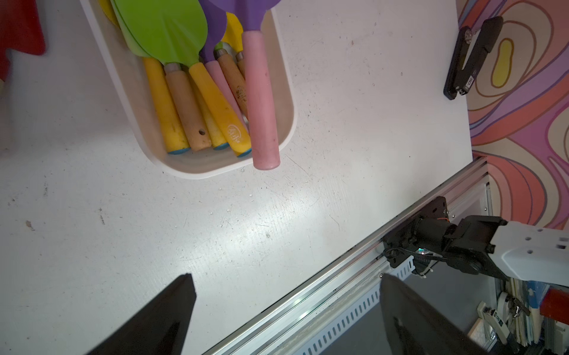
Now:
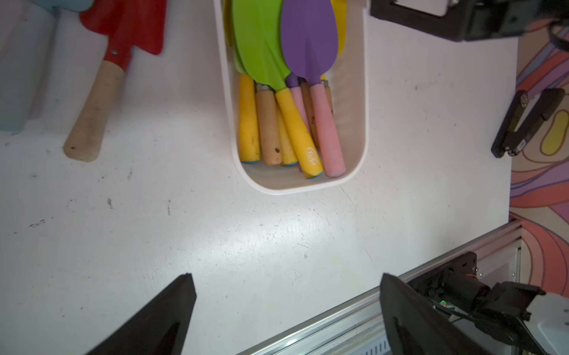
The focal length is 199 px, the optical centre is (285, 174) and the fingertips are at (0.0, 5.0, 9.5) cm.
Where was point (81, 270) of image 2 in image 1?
[15, 300]
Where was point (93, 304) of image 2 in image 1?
[40, 332]
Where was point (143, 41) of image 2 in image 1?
[20, 43]
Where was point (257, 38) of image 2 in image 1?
[155, 15]
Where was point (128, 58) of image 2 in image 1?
[5, 65]
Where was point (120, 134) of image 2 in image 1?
[21, 150]
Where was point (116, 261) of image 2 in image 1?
[54, 283]
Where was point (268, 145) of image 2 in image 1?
[190, 129]
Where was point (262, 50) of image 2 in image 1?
[163, 27]
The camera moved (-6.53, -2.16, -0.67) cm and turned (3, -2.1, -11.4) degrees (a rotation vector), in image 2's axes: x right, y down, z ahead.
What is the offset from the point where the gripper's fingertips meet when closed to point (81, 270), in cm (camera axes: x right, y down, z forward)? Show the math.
Match in image 1: (15, 300)
Lens distortion: small
With the camera's turn undone = (15, 300) rotated by (-3, 2.1, 11.4) degrees = (8, 253)
Shift in x = 8 − 81 = -73 px
Pixels from centre = 8 − 285 = -277 px
Depth = (focal length × move right − pixels from centre × move ahead) ÷ shift = (199 × (-6.53) − (-277) × (-0.67)) ÷ (-73) = (-1299.47 − 185.59) ÷ (-73) = -1485.06 ÷ (-73) = 20.3 cm
Right of the camera ≈ -20.9 cm
Down from the camera ≈ 9.2 cm
Offset = (right, down, depth) − fingertips = (-20.9, 9.2, 20.3) − (0.0, 5.0, 9.5) = (-20.9, 4.2, 10.8) cm
Between the fingers? no
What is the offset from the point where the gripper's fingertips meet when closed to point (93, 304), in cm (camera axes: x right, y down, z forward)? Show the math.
Match in image 1: (40, 332)
Lens distortion: small
With the camera's turn undone = (40, 332) rotated by (-3, 2.1, 11.4) degrees = (23, 290)
Shift in x = 23 − 93 = -70 px
Pixels from centre = 23 − 285 = -262 px
Depth = (focal length × move right − pixels from centre × move ahead) ÷ shift = (199 × (-6.53) − (-262) × (-0.67)) ÷ (-70) = (-1299.47 − 175.54) ÷ (-70) = -1475.01 ÷ (-70) = 21.1 cm
Right of the camera ≈ -20.4 cm
Down from the camera ≈ 13.0 cm
Offset = (right, down, depth) − fingertips = (-20.4, 13.0, 21.1) − (0.0, 5.0, 9.5) = (-20.4, 8.0, 11.6) cm
Between the fingers? no
